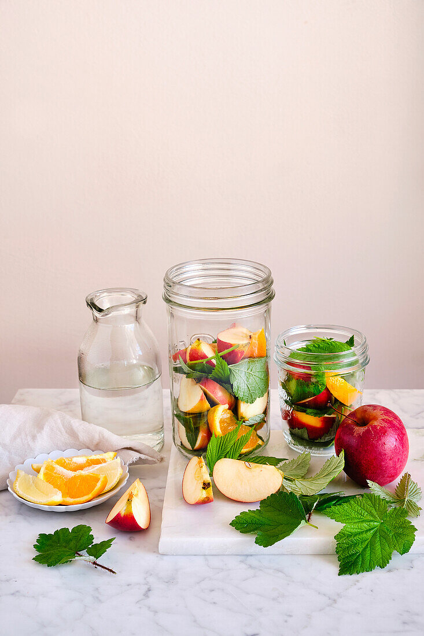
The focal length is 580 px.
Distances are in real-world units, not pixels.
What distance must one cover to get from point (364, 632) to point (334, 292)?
1206 millimetres

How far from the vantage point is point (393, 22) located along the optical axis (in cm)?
152

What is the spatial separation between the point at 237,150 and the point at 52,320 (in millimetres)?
717

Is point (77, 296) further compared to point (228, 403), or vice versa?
point (77, 296)

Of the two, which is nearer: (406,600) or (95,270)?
(406,600)

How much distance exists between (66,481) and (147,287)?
95cm

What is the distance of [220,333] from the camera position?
815 millimetres

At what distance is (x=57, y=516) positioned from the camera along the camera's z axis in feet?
2.50

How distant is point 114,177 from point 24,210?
0.89 feet

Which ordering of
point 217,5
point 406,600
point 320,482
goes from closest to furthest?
point 406,600
point 320,482
point 217,5

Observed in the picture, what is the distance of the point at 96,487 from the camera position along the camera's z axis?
756mm

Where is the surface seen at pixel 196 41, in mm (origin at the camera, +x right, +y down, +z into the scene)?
(-39, -716, 1509)

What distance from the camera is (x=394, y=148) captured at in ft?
5.24

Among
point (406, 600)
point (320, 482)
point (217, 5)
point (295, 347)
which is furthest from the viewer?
point (217, 5)

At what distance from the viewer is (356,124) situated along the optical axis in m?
1.57

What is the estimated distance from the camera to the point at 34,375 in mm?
1750

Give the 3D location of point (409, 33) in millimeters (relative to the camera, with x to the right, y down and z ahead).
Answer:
(516, -743, 1521)

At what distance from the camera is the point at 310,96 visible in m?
1.55

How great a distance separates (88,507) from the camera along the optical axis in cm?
77

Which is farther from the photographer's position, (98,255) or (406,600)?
(98,255)

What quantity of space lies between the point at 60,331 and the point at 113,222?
0.36 meters

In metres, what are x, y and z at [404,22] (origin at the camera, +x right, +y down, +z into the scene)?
(0.50, -0.77, 1.51)

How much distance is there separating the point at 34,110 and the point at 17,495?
3.72ft
